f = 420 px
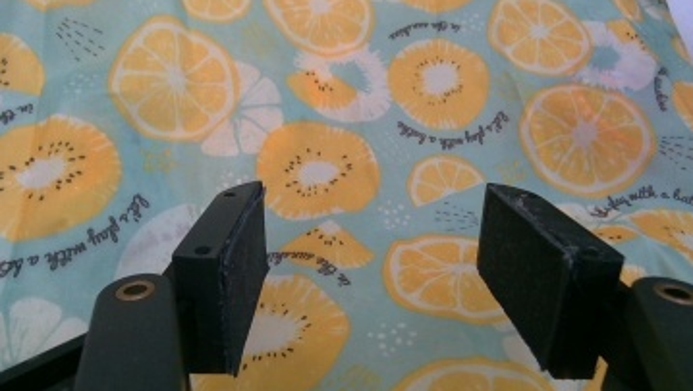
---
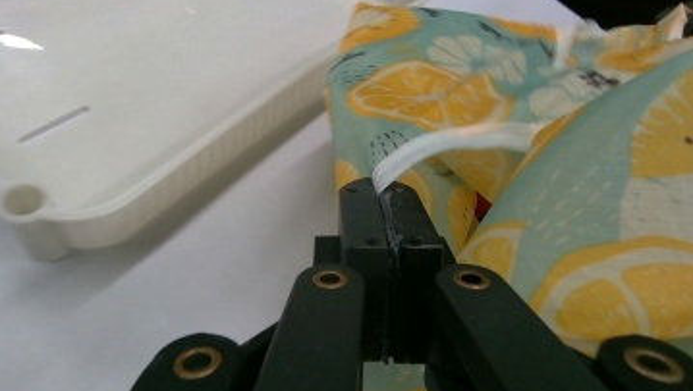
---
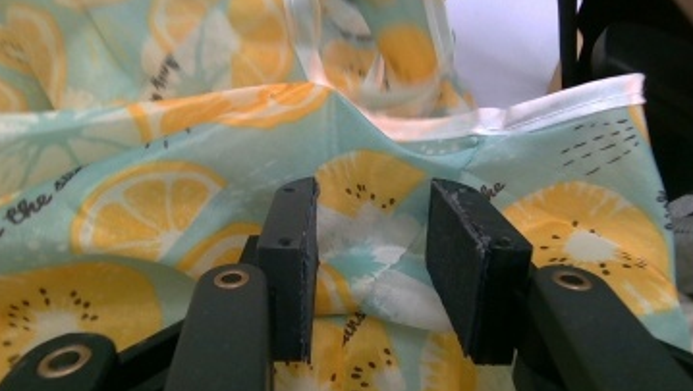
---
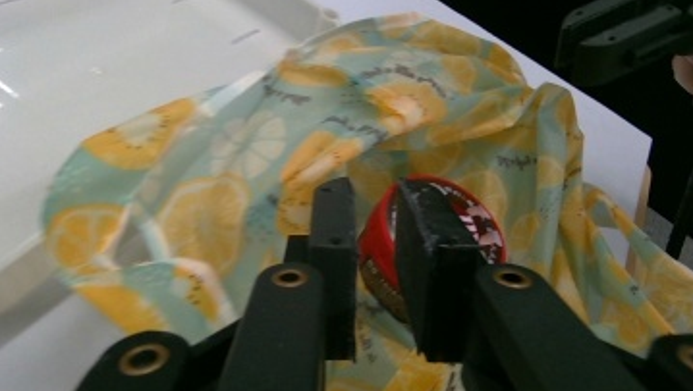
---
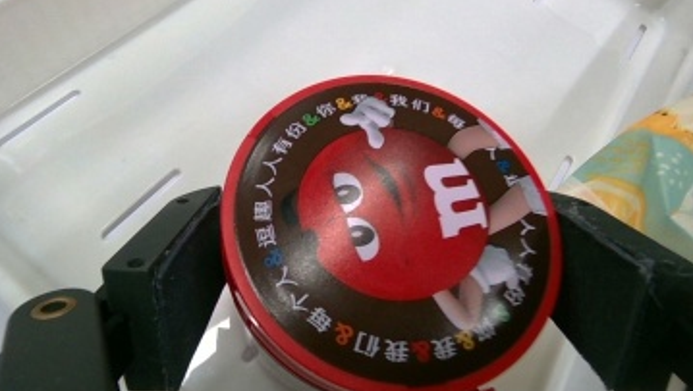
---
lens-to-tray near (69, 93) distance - 0.165 metres
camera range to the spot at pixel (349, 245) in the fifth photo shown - 0.072 metres
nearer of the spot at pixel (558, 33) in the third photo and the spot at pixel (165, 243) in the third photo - the spot at pixel (165, 243) in the third photo
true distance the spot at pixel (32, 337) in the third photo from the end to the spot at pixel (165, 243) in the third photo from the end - 0.040 metres
